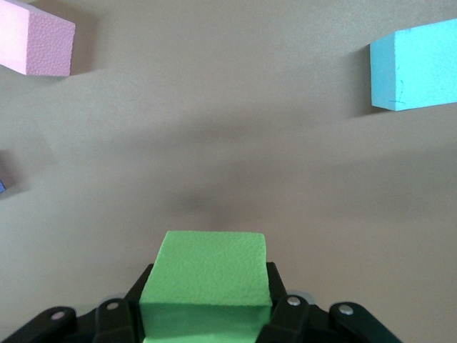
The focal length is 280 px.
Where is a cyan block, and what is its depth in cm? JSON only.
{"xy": [418, 64], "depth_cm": 20.4}
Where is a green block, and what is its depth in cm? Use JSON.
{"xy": [208, 274], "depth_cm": 12.5}
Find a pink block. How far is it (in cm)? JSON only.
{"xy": [32, 39], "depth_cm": 26.9}
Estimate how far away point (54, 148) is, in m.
0.367
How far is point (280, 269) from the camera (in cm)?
35.4
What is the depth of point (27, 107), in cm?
35.6
